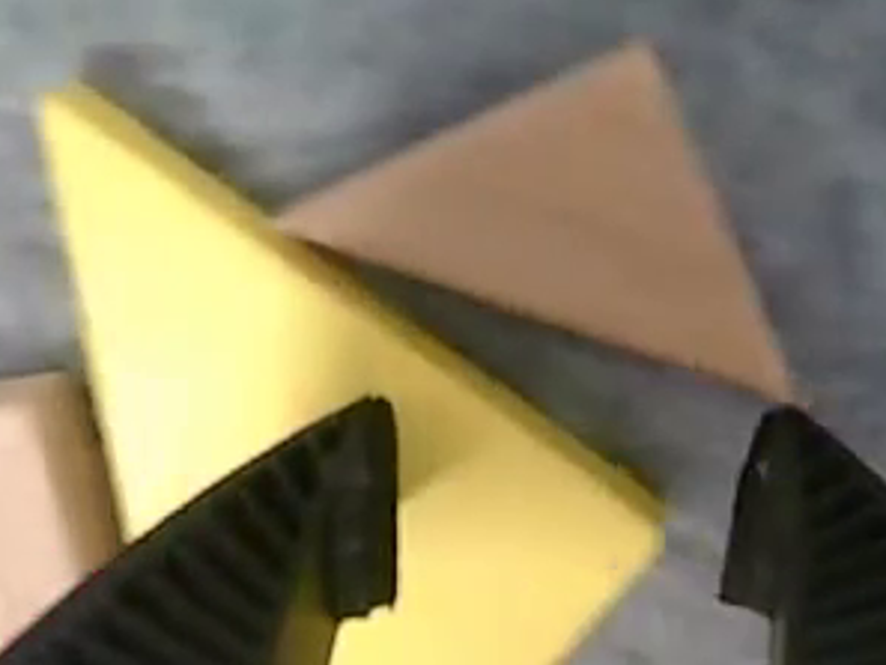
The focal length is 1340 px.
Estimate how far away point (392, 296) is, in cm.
12.5
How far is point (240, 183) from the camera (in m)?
0.123
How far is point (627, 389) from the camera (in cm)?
12.6
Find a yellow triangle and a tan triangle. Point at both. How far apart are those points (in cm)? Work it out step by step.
Yellow triangle: at (231, 344), depth ≈ 12.1 cm
Tan triangle: at (568, 219), depth ≈ 12.0 cm
Gap across the image ≈ 3.2 cm
Depth gap = 12.1 - 12.0 = 0.1 cm
Distance = √(gap across the image² + depth gap²) = √(3.2² + 0.1²) = 3.2 cm
